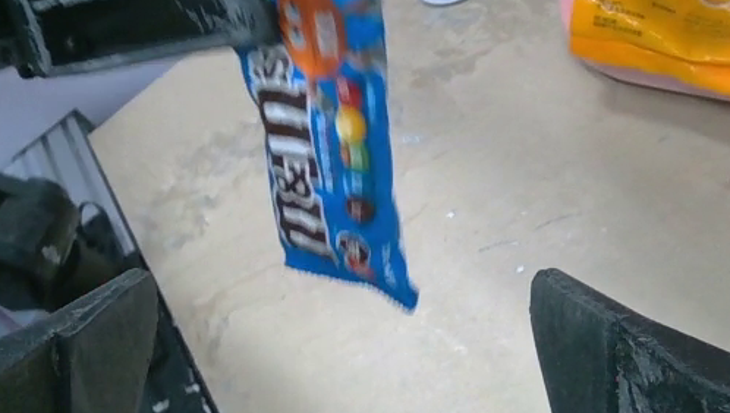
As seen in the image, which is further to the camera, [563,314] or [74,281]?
[74,281]

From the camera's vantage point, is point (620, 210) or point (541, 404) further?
point (620, 210)

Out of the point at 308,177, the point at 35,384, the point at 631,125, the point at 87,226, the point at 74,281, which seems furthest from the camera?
the point at 87,226

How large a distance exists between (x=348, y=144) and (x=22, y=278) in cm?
35.8

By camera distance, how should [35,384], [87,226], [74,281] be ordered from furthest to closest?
[87,226], [74,281], [35,384]

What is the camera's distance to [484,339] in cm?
41.6

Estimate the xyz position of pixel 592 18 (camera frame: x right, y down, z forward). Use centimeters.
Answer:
(14.8, -12.2, 41.7)

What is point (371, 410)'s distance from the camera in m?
0.419

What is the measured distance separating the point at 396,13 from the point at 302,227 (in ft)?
1.475

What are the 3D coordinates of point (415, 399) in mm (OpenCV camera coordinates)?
(33, 125, 412)

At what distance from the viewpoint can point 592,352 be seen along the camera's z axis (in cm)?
11.1

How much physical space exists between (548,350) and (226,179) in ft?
1.616

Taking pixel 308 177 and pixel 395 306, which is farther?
pixel 395 306

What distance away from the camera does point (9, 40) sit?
0.206 metres

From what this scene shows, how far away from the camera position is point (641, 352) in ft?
0.310

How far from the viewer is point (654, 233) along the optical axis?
411 mm

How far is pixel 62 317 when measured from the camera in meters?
0.110

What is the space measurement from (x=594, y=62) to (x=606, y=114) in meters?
0.048

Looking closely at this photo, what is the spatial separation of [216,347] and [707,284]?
1.137ft

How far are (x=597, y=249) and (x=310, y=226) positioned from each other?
261 mm

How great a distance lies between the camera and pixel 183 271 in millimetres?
553

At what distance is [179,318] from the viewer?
1.723 ft

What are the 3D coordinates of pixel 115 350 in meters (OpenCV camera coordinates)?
(-0.047, 0.027, 0.119)
